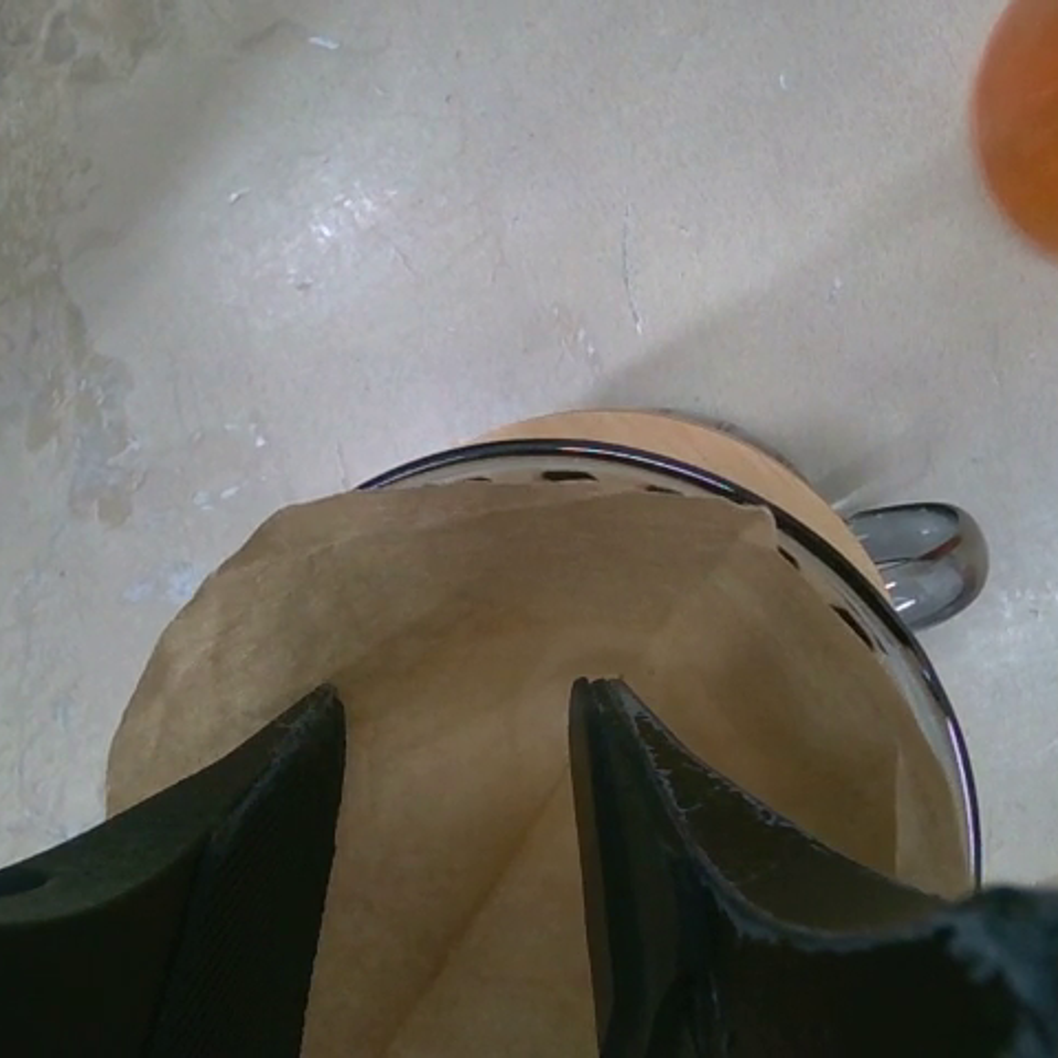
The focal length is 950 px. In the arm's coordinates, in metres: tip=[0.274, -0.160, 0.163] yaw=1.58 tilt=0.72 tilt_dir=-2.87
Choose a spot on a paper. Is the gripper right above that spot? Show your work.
Paper: pixel (448, 596)
Where the gripper would land: (473, 692)
Offset right in the image ≈ 0.001 m
Offset up in the image ≈ 0.019 m
Image right, in the arm's axes = (cos(yaw), sin(yaw)) = (cos(1.58), sin(1.58)) = (-0.009, 1.000)
Image up, in the arm's axes = (-sin(yaw), cos(yaw)) = (-1.000, -0.009)
Move = offset right × image right + offset up × image up = 0.001 × (-0.009, 1.000) + 0.019 × (-1.000, -0.009) = (-0.019, 0.001) m
Target = tip + move = (0.274, -0.160) + (-0.019, 0.001) = (0.255, -0.159) m
Distance to move = √((-0.019)² + 0.001²) = 0.019 m
Lined up (within 0.02 m)? 0.019 < 0.02, so yes
